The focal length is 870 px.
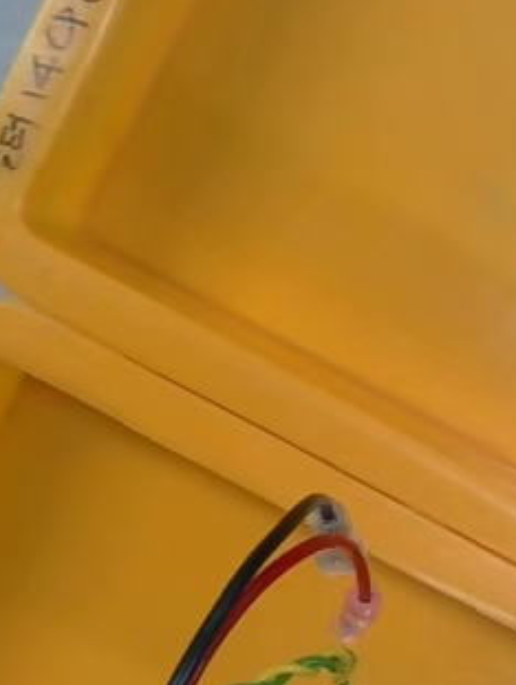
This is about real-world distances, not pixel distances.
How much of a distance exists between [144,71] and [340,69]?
0.058 m

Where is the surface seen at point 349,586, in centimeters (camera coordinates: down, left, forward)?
(7.9, -3.0, 28.0)

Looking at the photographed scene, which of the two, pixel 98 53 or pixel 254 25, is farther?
pixel 254 25

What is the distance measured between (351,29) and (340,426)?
12.6 centimetres

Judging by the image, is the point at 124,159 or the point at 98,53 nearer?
the point at 98,53

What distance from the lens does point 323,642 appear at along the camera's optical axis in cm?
28.8

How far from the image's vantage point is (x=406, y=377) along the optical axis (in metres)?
0.282

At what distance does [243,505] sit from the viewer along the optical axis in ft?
0.929

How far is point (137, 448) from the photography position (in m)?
0.280

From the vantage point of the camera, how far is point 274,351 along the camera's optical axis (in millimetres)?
251

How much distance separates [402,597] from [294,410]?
0.106 m

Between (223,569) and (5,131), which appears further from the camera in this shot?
(223,569)

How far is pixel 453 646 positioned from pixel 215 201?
165mm

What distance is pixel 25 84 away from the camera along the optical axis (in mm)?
209

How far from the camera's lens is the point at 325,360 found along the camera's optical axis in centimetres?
28.0

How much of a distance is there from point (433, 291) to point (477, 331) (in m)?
0.019

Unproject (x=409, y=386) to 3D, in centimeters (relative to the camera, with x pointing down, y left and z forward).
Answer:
(1.5, -4.7, 28.2)

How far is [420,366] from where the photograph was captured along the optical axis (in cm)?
28.2

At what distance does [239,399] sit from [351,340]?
7.4 centimetres

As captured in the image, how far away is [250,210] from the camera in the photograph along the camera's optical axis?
277 millimetres

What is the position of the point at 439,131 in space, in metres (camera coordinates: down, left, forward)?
(-0.062, -0.053, 0.277)
